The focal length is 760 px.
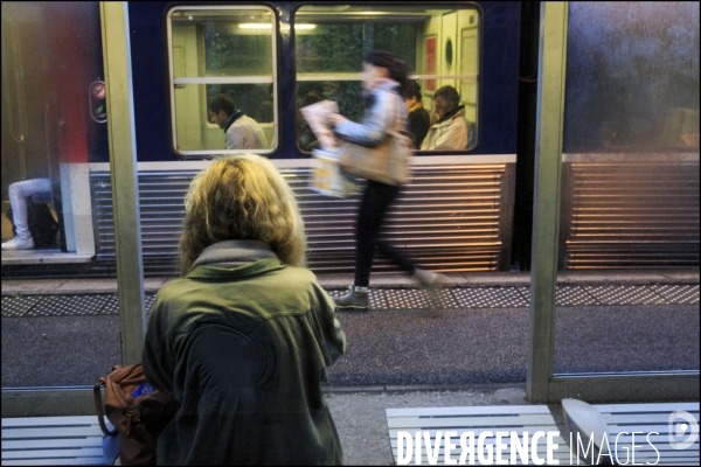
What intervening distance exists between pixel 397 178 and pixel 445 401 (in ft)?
4.64

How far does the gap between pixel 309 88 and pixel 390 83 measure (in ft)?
2.21

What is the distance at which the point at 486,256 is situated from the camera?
5.14 meters

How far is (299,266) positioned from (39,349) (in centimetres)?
209

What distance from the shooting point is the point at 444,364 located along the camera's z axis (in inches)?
163

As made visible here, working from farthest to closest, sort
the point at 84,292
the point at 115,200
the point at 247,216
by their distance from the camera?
the point at 84,292 → the point at 115,200 → the point at 247,216

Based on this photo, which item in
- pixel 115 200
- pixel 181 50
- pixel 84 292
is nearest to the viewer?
pixel 115 200

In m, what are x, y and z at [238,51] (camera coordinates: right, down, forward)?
(-0.71, -1.15, 4.81)

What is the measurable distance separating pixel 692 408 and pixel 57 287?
317 cm

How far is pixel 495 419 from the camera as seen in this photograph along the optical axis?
10.7ft

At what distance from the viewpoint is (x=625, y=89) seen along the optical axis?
11.4ft

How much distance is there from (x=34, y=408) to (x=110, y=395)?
4.53 ft

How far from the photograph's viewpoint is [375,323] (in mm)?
4711

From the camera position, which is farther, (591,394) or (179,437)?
(591,394)

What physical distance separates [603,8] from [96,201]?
247cm

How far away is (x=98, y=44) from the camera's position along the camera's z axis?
3.24 m

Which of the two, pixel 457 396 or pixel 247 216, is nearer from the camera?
pixel 247 216

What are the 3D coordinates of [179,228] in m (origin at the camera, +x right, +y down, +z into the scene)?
(-1.10, -0.03, 4.88)

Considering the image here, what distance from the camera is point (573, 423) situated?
3186mm

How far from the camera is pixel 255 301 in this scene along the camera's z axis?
2.01 meters

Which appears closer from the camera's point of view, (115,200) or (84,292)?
(115,200)

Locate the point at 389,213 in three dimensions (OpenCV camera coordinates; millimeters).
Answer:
(251, -131, 4863)

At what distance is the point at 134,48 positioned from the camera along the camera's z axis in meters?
4.86
